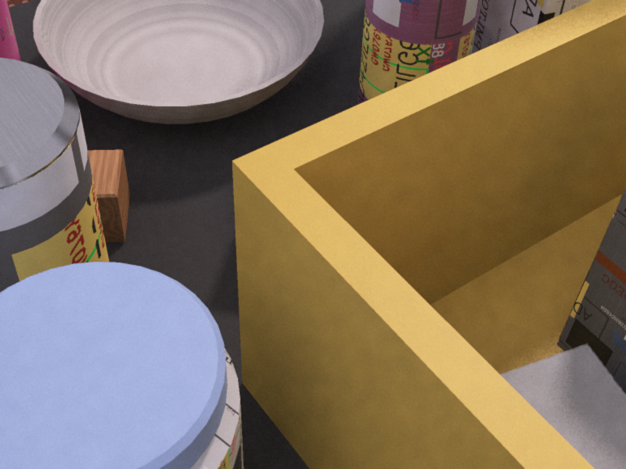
(1) How far from the camera would you say the bowl at (177, 52) is?
Solution: around 52.1 cm
(2) How far back from the lens is point (84, 409)?
Solution: around 24.5 cm
(3) Range to point (30, 299)?
Solution: around 27.0 cm
(4) Is point (458, 217) farther from the camera than point (289, 191)?
Solution: yes
(5) please estimate depth for point (108, 91)
Solution: around 49.2 cm
(6) point (571, 338) vs point (342, 179), which is further away
Solution: point (571, 338)
